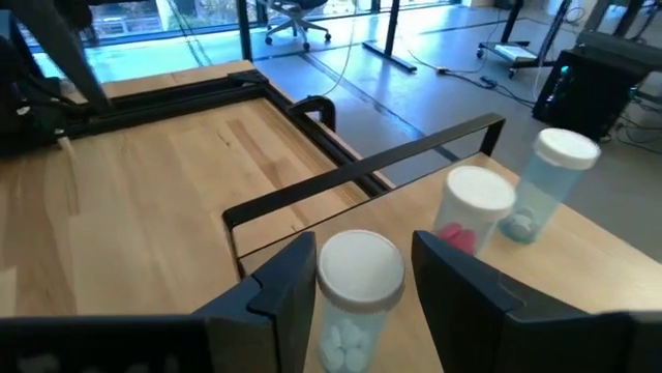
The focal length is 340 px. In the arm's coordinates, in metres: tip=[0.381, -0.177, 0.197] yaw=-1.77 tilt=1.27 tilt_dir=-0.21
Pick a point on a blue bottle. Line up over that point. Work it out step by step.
Blue bottle: pixel (359, 293)
Going straight down, the gripper lands at: (370, 244)
Offset right in the image ≈ -0.004 m
Offset up in the image ≈ -0.020 m
Image right, in the arm's axes = (cos(yaw), sin(yaw)) = (cos(-1.77), sin(-1.77)) = (-0.198, -0.980)
Image up, in the arm's axes = (-sin(yaw), cos(yaw)) = (0.980, -0.198)
Move = offset right × image right + offset up × image up = -0.004 × (-0.198, -0.980) + (-0.020) × (0.980, -0.198) = (-0.019, 0.008) m
Goal = tip + move = (0.381, -0.177) + (-0.019, 0.008) = (0.362, -0.169) m
Length of the move = √((-0.019)² + 0.008²) = 0.021 m
Lined up to begin with (within 0.02 m)? 0.021 ≥ 0.02, so no
